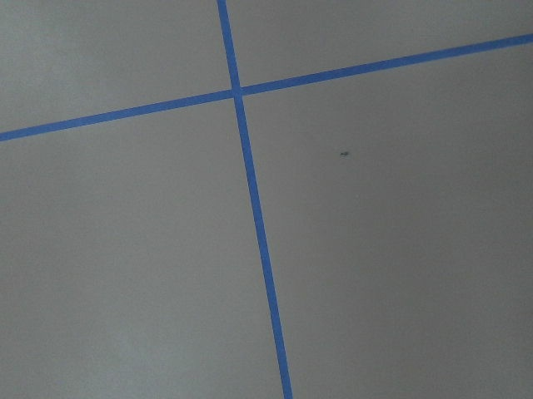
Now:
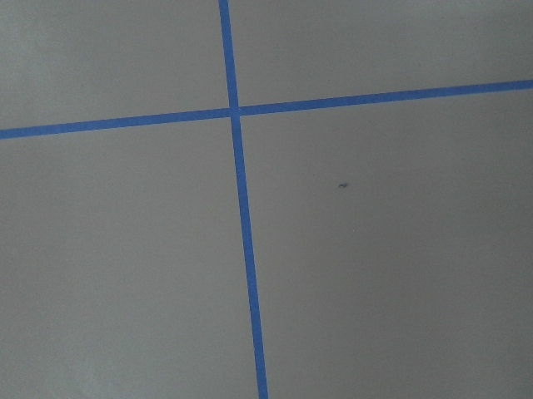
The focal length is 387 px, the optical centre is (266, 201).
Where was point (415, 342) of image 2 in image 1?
[424, 299]
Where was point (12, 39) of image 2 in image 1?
[32, 44]
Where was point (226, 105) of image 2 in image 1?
[229, 87]
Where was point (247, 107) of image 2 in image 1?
[248, 87]
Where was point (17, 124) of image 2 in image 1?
[42, 121]
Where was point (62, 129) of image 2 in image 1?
[82, 122]
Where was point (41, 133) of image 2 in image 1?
[64, 127]
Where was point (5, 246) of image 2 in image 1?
[41, 231]
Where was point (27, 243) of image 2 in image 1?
[60, 228]
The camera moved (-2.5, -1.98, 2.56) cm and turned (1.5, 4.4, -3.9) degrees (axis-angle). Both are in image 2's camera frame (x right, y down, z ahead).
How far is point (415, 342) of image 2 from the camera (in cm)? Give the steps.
In image 1: (424, 299)
Lens distortion: small
Corrected for the turn = (424, 299) rotated by (-1.5, -4.4, 3.9) degrees = (384, 316)
Disparity in x = 384 - 415 = -31 px
Pixels from centre = 384 - 266 = 118 px
Depth = (focal length * move right - pixels from centre * move ahead) / disparity = (387 * (-2.5) - 118 * 2.56) / (-31) = (-967.5 - 302.08) / (-31) = -1269.58 / (-31) = 41.0 cm
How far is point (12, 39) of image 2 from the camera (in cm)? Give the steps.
In image 1: (32, 44)
Lens distortion: small
Corrected for the turn = (32, 44) rotated by (-1.5, -4.4, 3.9) degrees = (4, 31)
Disparity in x = 4 - 12 = -8 px, too small to triangulate
Estimated depth ≈ 40.6 cm
